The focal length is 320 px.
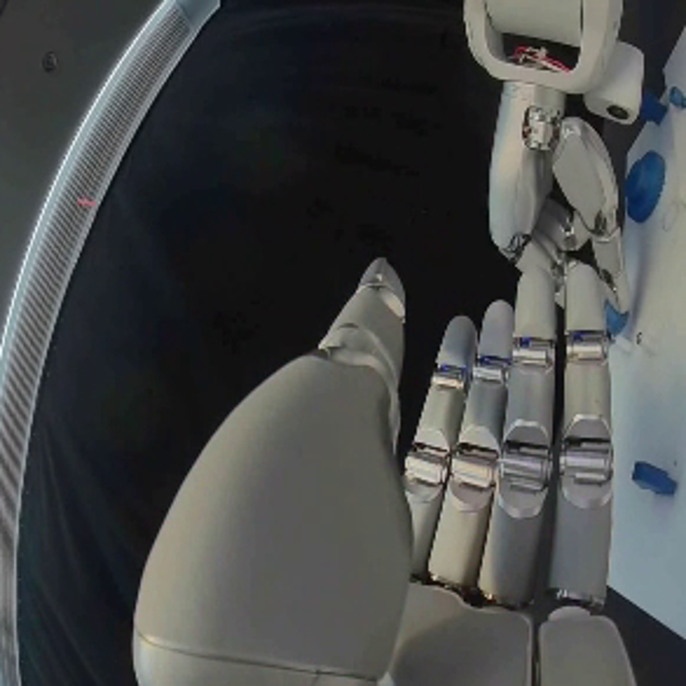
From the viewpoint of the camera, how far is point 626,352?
8.30 inches

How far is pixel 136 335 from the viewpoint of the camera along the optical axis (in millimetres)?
796

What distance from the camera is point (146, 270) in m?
0.840

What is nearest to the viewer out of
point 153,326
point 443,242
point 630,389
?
point 630,389

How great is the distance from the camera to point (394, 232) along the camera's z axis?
0.651m

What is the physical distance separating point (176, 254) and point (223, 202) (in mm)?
172

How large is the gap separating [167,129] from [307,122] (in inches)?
23.34

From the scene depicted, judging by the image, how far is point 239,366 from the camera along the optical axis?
68.4 centimetres

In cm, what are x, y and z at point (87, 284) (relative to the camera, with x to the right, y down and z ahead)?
(-90.1, -19.2, 92.7)

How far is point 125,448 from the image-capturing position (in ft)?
2.400

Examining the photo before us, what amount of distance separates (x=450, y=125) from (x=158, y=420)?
2.983 ft

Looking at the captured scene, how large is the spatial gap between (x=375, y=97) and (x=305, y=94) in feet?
0.676

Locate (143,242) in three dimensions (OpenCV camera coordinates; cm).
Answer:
(-61.2, -26.2, 87.1)

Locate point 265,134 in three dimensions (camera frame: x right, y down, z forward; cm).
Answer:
(-21.6, -46.6, 81.7)

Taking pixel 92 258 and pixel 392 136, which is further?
pixel 92 258

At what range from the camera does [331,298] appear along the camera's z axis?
658 millimetres

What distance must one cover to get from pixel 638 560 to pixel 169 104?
151.0 centimetres

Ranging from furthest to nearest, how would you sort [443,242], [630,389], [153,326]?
[153,326] → [443,242] → [630,389]

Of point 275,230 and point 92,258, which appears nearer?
point 275,230

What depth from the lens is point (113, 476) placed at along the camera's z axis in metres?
0.725

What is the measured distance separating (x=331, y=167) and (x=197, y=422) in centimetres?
56.8

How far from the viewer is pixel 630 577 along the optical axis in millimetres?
126
